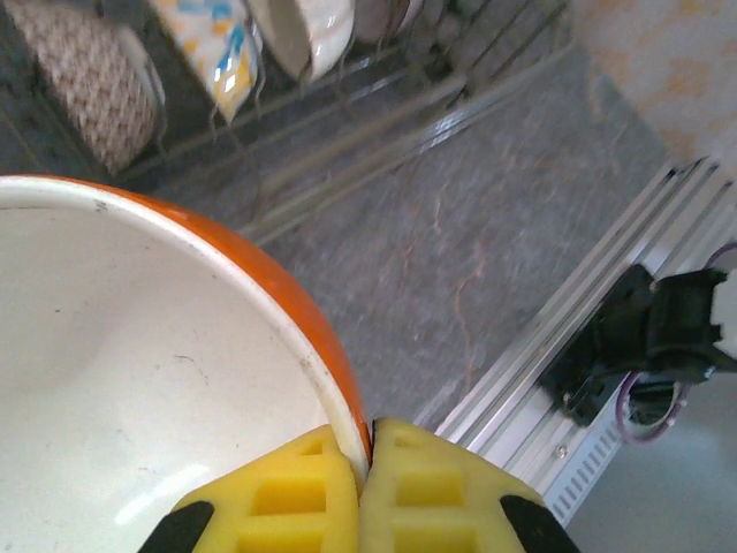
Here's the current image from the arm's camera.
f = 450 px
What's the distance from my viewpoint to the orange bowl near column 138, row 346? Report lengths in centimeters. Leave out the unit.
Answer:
11.8
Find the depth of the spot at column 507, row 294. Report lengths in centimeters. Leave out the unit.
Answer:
47.1
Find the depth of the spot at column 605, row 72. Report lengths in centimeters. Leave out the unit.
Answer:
57.9
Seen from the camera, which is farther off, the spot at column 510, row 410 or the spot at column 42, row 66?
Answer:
spot at column 510, row 410
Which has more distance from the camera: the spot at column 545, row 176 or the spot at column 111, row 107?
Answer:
spot at column 545, row 176
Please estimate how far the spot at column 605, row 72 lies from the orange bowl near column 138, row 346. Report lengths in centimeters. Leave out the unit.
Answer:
65.6
